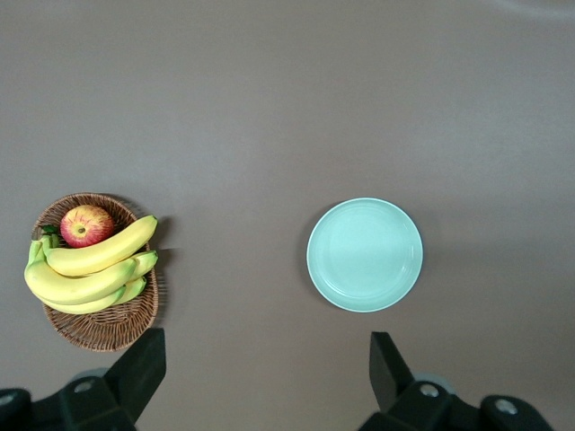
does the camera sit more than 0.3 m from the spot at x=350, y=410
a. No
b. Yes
b
